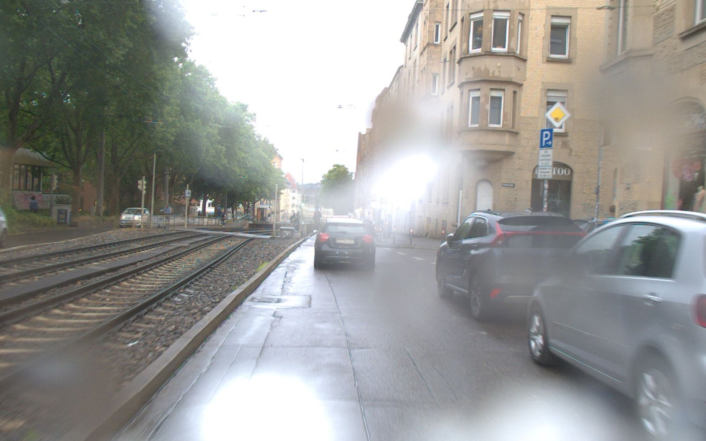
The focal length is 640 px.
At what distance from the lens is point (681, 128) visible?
43.2 feet

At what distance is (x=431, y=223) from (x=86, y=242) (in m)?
24.8

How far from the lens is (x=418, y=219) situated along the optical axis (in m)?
50.6

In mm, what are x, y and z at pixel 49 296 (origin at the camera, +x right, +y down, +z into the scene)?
(-5235, 1252, 11045)

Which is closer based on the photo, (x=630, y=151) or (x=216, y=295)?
(x=216, y=295)

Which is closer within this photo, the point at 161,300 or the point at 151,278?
the point at 161,300

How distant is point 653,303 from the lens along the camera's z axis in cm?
459

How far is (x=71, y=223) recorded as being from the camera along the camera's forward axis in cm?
4317

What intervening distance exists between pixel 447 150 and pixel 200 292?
28696 millimetres

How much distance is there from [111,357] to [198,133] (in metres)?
50.8

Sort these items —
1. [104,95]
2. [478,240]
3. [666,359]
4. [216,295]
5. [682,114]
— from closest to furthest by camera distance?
[666,359]
[478,240]
[216,295]
[682,114]
[104,95]

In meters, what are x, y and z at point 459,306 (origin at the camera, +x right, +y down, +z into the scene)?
(1.84, 1.42, 11.06)

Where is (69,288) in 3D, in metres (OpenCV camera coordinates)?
(-5.37, 1.24, 12.11)

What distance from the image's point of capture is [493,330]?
29.4 feet

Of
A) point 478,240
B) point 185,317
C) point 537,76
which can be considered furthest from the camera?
point 537,76

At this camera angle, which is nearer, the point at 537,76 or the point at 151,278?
the point at 151,278

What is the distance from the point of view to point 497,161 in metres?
31.4

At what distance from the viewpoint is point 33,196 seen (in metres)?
53.2

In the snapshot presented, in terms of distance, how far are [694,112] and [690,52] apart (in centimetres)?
112

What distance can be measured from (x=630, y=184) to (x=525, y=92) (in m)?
17.1

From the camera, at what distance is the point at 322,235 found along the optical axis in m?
17.7

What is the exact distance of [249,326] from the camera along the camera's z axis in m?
8.61

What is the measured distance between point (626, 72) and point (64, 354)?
520 inches
